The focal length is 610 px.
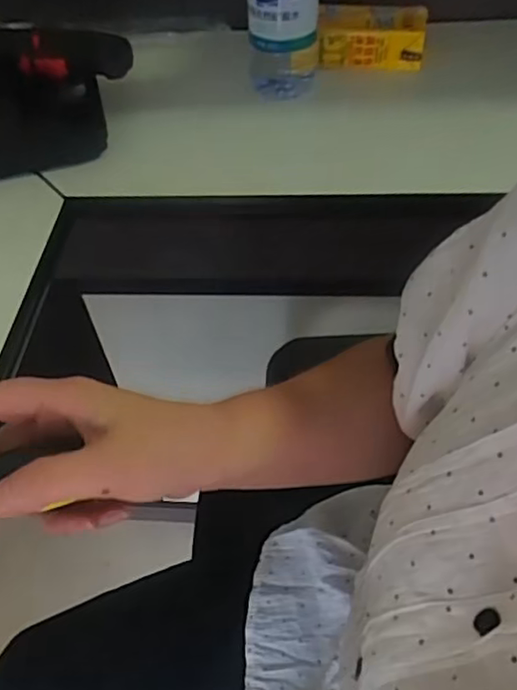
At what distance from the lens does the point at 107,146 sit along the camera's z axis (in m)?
0.525

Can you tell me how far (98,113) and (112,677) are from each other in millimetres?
473

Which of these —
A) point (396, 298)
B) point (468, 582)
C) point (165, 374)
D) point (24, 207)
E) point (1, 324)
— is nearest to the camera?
point (468, 582)

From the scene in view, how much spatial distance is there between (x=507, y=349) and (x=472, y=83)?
385 mm

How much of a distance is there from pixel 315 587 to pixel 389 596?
199 mm

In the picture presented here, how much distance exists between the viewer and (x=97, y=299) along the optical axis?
0.643 metres

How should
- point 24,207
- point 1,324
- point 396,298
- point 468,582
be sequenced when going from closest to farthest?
point 468,582 → point 1,324 → point 24,207 → point 396,298

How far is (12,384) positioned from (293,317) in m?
0.391

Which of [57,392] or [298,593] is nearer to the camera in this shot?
[57,392]

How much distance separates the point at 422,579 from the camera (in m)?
0.270

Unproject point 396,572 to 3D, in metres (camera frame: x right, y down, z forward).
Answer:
(0.063, 0.104, 0.282)

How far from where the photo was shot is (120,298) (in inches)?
25.15

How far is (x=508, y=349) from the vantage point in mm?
279

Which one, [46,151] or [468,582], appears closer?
[468,582]

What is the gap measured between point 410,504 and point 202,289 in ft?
1.239

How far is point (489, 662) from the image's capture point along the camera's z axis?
0.773ft

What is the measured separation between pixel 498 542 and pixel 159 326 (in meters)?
0.461

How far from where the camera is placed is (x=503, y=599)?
0.249 meters

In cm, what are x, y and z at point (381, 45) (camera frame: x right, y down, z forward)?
(11.6, -28.3, 58.0)

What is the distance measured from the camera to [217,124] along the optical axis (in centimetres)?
54.9

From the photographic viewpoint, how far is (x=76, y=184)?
0.501 metres

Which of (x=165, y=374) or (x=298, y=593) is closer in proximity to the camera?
(x=298, y=593)

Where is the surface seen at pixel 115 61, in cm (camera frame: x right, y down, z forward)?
(-12.5, -24.8, 53.0)
